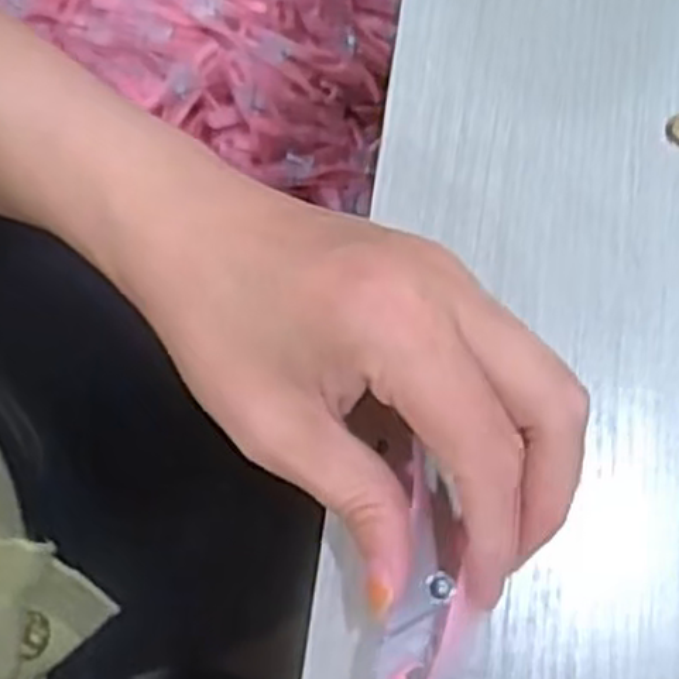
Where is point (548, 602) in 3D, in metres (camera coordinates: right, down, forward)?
(0.058, 0.072, 0.277)

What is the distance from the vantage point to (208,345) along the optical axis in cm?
25.5

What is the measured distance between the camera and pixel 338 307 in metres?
0.235

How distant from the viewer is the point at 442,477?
0.283 m

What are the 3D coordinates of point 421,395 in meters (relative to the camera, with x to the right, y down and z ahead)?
(0.019, 0.013, 0.232)

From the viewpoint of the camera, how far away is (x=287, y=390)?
0.250 meters

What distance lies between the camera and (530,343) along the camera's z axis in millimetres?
243

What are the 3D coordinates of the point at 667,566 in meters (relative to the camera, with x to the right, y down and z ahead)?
(0.093, 0.064, 0.282)

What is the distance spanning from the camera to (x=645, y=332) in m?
0.297

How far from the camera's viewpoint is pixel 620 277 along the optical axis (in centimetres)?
30.1

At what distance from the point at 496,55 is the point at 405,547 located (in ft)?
0.533

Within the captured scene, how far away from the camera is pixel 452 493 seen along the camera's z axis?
0.931 feet

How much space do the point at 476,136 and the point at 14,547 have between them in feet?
0.633

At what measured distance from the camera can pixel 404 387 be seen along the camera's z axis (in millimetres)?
233

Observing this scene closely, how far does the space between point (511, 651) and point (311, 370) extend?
0.097 metres

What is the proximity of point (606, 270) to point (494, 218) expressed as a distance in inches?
1.47
